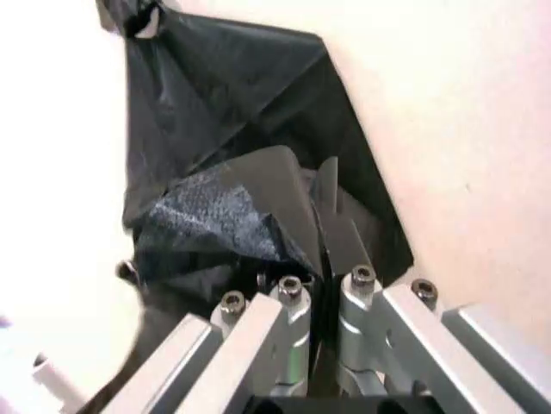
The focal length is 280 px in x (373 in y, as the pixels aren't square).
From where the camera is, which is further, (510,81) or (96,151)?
(96,151)

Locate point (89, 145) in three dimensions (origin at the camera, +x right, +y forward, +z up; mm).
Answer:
(-251, 379, 67)

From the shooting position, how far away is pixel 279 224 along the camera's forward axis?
0.361ft

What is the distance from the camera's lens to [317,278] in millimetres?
99

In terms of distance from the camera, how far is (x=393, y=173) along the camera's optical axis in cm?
34.3

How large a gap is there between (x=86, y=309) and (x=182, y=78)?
39.3 centimetres

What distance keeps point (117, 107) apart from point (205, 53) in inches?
5.70

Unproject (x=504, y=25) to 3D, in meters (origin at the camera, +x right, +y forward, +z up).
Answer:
(0.235, 0.274, 0.140)

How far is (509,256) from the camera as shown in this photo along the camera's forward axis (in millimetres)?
360

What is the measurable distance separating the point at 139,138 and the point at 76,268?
0.263 metres

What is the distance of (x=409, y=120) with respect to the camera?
318 millimetres

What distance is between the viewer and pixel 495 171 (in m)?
0.325

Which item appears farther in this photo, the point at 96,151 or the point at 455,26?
the point at 96,151

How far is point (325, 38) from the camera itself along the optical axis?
0.300 m

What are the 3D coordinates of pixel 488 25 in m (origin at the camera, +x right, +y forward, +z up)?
(0.221, 0.276, 0.141)

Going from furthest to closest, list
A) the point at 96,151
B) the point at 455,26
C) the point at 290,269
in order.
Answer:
1. the point at 96,151
2. the point at 455,26
3. the point at 290,269

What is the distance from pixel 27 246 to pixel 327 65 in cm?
52.1

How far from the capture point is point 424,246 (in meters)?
0.371

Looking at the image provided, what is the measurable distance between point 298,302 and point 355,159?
0.249m

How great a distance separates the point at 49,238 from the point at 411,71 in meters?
0.557

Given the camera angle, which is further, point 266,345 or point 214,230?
point 214,230

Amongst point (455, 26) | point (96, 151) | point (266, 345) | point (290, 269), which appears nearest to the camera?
point (266, 345)

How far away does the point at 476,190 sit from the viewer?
336 mm
